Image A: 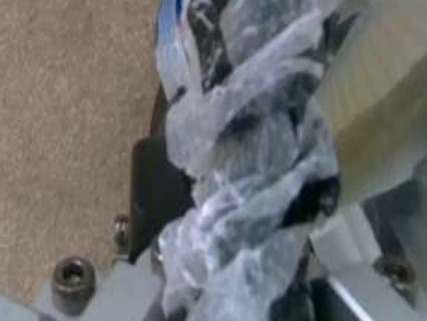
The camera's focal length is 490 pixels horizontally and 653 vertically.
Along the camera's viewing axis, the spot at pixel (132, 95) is 14.1 inches out.
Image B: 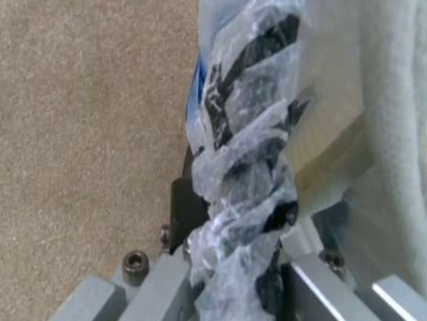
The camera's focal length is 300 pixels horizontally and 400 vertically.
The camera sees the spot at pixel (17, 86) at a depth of 12.8 inches.
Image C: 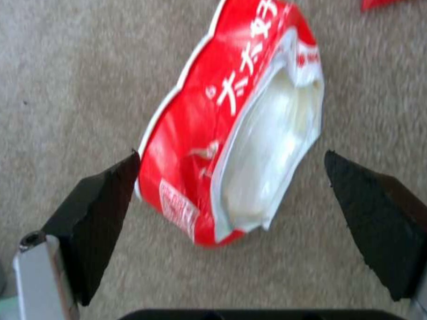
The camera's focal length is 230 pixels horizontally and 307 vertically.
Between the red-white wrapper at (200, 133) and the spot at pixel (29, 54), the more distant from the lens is the spot at pixel (29, 54).
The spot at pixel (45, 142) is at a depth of 10.1 inches.
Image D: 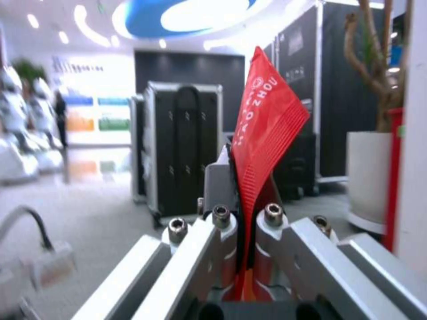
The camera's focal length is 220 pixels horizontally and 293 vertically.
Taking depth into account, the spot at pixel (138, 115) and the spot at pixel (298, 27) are 65.7 inches apart.
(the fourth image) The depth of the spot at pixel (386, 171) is 49.1 inches.
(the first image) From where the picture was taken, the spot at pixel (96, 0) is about 14.1 inches away.
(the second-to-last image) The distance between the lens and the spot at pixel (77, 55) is 10.4 inches.
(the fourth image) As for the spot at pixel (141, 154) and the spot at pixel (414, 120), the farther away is the spot at pixel (141, 154).
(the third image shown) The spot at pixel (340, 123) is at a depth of 6.7 inches.
